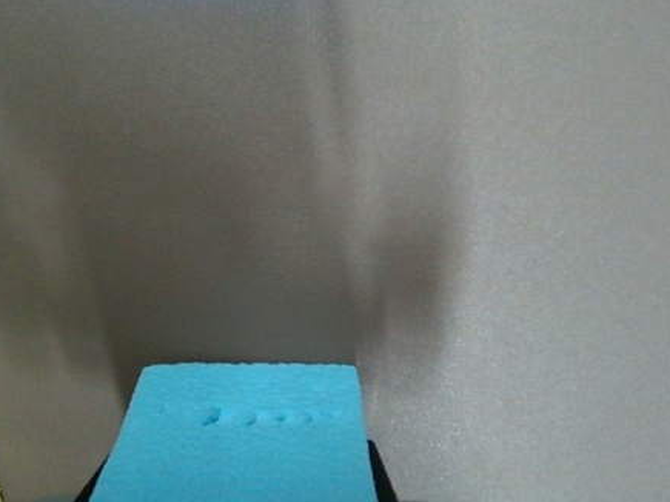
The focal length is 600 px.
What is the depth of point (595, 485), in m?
0.172
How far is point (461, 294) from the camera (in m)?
0.158
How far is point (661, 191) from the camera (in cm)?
14.7
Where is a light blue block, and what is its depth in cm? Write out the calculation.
Position in the image: (234, 501)
Edges: (93, 494), (375, 494)
Span in the image = 375 - 93 = 282 px
Actual span ≈ 5.5 cm
Distance from the camera = focal length · actual span / span in the image = 600 · 5.5 / 282 = 11.7 cm
